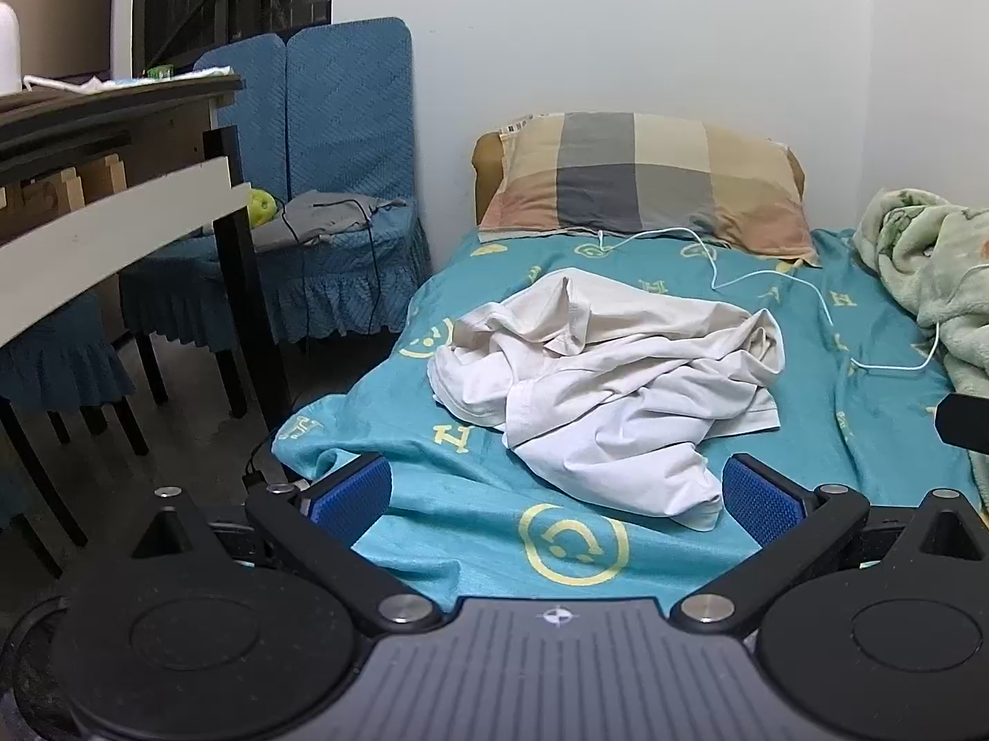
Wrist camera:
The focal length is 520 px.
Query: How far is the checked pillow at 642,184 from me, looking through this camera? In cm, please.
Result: roughly 106.7 centimeters
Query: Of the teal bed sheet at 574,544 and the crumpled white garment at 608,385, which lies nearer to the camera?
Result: the teal bed sheet
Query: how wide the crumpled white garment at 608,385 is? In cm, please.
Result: roughly 34.2 centimeters
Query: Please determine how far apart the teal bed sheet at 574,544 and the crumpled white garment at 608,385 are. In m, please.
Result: roughly 0.155 meters
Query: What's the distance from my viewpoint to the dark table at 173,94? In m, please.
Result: roughly 0.485 meters
